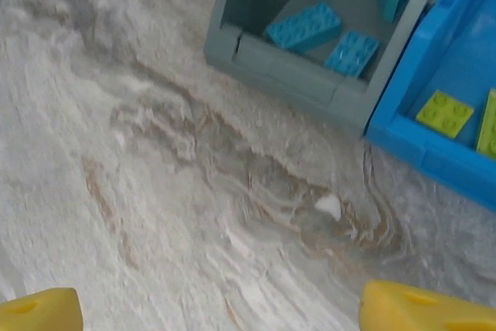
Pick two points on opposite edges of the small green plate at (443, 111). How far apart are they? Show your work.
True size ~ 3.2 cm
Opposite edges: (424, 104), (463, 123)
Size in the image = sqrt((463 - 424)**2 + (123 - 104)**2) = 43 px
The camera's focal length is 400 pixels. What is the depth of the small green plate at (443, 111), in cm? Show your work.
Distance = focal length * true size / size in the image = 400 * 3.2 / 43 = 29.8 cm
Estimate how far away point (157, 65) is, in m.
0.410
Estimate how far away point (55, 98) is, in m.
0.415
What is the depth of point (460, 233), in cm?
28.6
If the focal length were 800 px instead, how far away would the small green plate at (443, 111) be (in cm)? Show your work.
Distance = focal length * true size / size in the image = 800 * 3.2 / 43 = 59.5 cm
